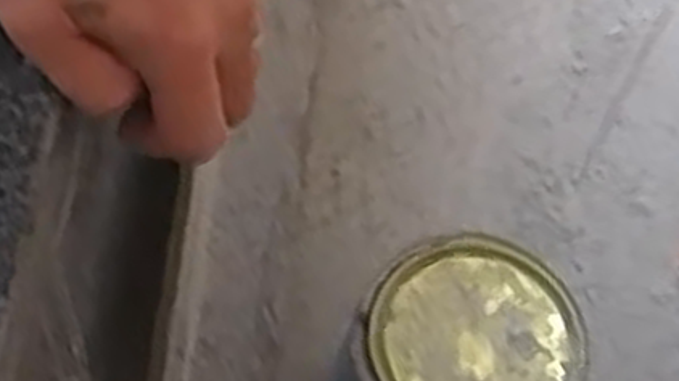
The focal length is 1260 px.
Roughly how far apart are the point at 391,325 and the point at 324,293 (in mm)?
137

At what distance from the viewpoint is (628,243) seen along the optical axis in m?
0.736

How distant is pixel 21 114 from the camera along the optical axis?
0.387m

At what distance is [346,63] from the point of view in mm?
769

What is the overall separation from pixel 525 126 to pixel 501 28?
7.0 centimetres

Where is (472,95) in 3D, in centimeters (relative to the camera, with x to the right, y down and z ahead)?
(7.9, -5.7, 76.9)

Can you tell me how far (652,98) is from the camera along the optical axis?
2.560 feet

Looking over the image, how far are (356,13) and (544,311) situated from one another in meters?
0.280

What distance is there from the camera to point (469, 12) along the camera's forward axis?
79.5 cm

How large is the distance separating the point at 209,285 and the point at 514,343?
14.4 centimetres

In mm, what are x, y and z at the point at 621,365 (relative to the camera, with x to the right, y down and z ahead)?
(156, 97, 701)

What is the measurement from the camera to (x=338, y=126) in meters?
0.750

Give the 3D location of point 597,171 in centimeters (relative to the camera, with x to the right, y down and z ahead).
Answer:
(15.2, -1.1, 75.4)

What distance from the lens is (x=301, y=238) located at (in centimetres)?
71.2

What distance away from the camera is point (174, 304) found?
560mm

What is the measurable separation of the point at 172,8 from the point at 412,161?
38.0 cm

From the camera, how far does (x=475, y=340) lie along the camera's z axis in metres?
0.570

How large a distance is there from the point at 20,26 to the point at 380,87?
403 millimetres
